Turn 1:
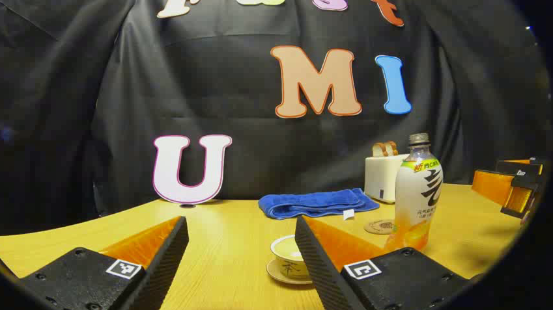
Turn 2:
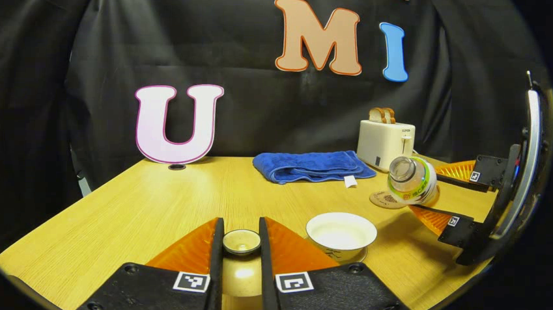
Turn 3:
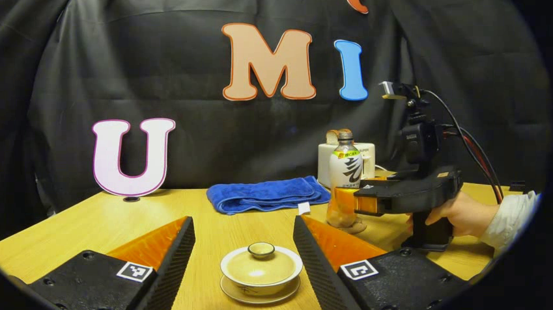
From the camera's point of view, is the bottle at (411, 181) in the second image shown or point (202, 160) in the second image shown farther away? point (202, 160) in the second image shown
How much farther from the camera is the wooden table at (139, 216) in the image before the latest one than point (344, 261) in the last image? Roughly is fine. 19 cm
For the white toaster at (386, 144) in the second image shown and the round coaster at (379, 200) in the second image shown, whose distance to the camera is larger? the white toaster
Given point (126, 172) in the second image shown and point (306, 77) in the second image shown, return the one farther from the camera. point (306, 77) in the second image shown
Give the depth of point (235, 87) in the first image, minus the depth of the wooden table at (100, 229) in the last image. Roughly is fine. 43 cm
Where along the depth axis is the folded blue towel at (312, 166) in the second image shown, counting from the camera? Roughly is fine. 58 cm
